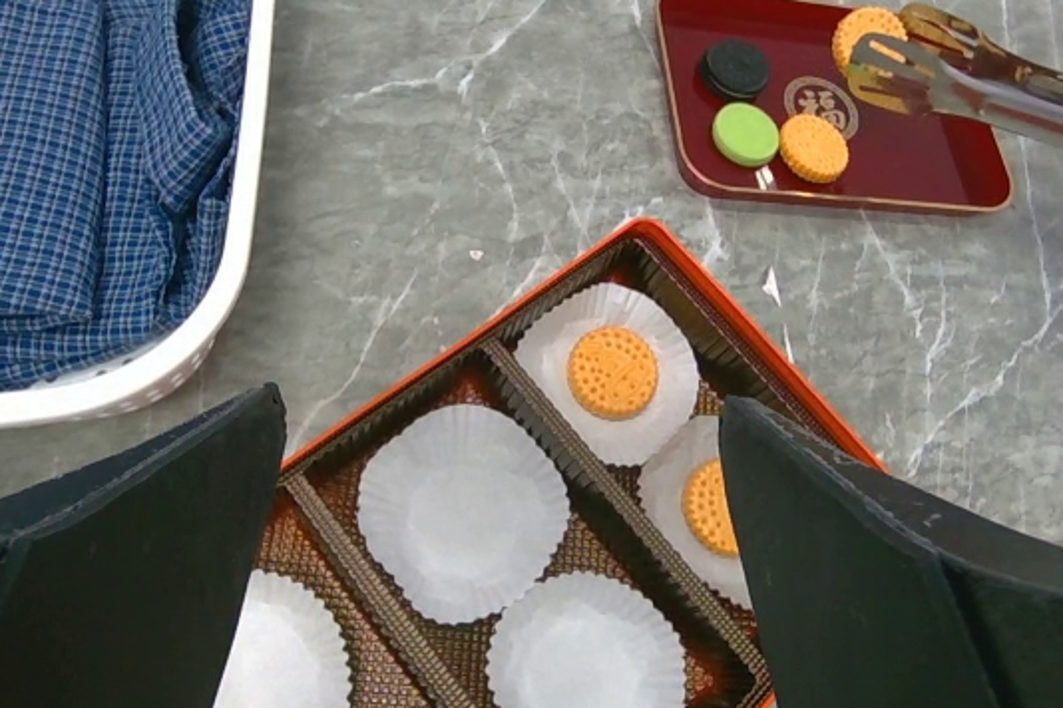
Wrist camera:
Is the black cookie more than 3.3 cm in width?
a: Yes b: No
a
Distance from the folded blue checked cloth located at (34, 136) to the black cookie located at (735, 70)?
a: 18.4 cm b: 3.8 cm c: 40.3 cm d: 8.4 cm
c
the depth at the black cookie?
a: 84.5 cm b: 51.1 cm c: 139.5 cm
b
